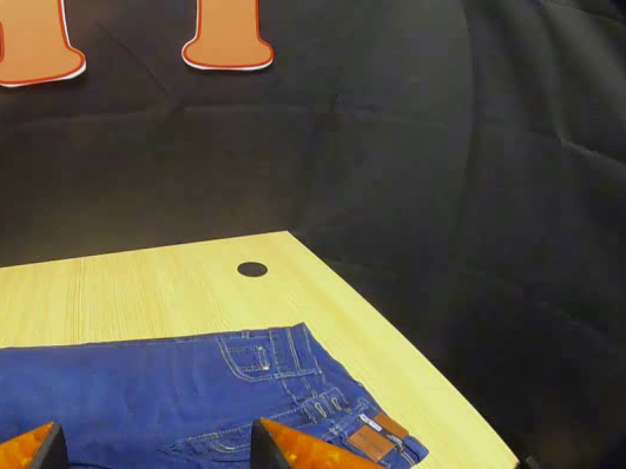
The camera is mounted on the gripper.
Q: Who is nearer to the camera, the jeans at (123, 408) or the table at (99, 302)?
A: Should be the jeans.
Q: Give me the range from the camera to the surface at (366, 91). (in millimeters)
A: The depth is 678mm.
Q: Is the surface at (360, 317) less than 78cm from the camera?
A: yes
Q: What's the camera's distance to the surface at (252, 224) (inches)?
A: Depth: 28.8in.
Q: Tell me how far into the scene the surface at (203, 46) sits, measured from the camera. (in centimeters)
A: I'd say 50.5cm.
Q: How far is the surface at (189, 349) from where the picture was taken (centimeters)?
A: Its depth is about 42.7cm.
